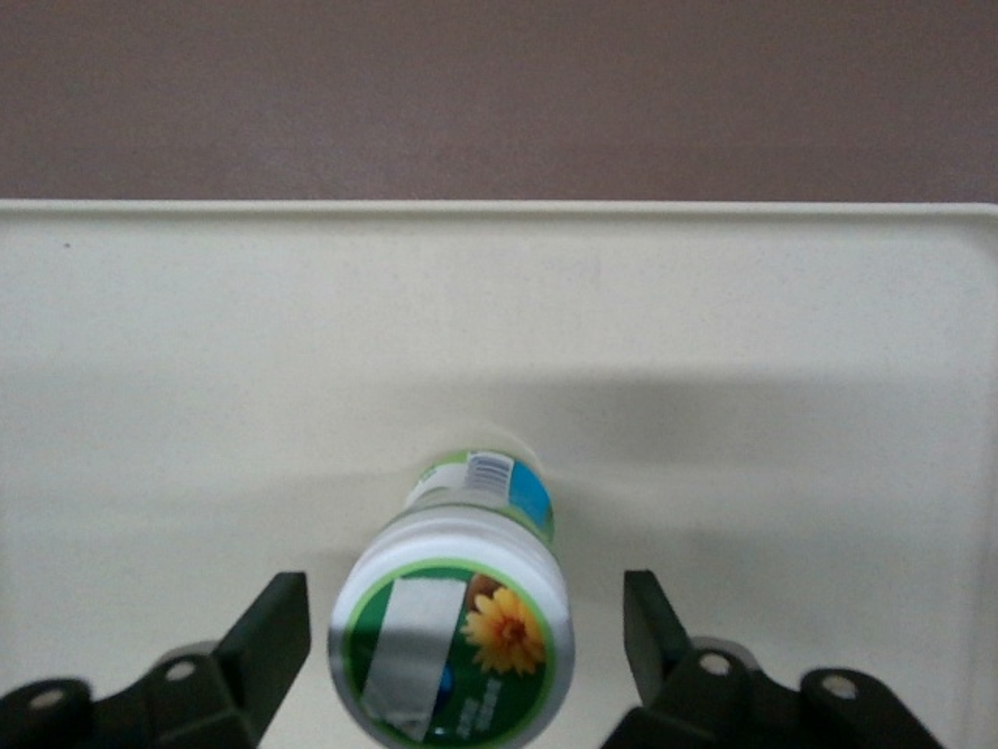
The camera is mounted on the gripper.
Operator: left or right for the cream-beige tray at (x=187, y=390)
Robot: For the cream-beige tray at (x=187, y=390), it's left.
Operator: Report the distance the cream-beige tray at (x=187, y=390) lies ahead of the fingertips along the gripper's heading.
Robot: Roughly 6.0 cm ahead of the tips.
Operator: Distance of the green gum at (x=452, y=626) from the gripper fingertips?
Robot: Roughly 2.5 cm.
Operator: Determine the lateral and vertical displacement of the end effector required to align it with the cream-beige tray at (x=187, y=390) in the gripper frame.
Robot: It's 10.2 cm to the left and 4.0 cm up in the gripper's frame.
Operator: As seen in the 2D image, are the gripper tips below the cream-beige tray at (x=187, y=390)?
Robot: Yes.
